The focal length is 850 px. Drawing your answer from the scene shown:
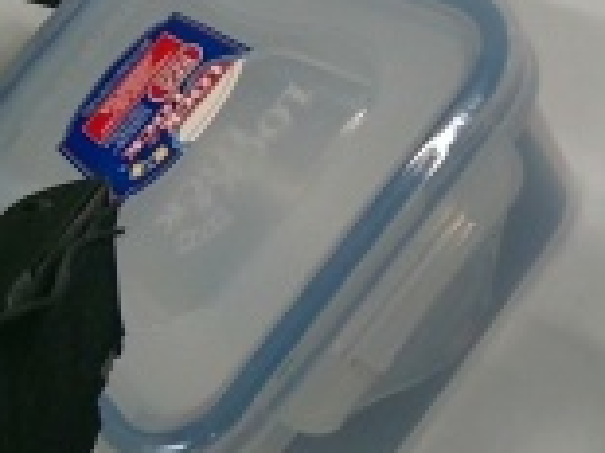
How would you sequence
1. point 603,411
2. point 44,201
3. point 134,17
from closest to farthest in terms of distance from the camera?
point 44,201
point 603,411
point 134,17

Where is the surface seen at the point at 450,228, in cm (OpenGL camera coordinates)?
(2.2, 0.0, -12.4)

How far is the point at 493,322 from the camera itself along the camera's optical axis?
160mm

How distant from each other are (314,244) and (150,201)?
3.7cm

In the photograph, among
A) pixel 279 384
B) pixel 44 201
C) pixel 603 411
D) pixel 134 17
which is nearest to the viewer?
pixel 44 201

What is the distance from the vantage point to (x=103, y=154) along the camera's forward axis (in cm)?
16.1

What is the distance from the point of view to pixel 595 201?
0.528 feet

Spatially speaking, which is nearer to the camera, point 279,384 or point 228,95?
point 279,384

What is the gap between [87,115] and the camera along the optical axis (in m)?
0.17

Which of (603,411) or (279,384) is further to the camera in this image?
(603,411)

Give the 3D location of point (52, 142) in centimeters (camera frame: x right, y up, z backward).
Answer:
(-5.1, 1.7, -17.3)

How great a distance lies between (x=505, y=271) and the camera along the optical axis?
0.16 m

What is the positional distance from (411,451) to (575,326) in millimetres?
37

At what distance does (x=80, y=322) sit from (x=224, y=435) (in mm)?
39

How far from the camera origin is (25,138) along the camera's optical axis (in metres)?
0.18

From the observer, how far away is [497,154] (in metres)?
0.12

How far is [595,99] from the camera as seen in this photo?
0.17 metres

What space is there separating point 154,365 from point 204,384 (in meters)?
0.01

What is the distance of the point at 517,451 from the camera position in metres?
0.15

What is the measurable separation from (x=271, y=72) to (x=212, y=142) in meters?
0.02

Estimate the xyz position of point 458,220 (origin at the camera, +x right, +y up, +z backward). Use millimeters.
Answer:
(23, 1, -124)

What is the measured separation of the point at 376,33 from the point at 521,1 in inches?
2.92

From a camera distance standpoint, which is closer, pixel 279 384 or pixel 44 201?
pixel 44 201
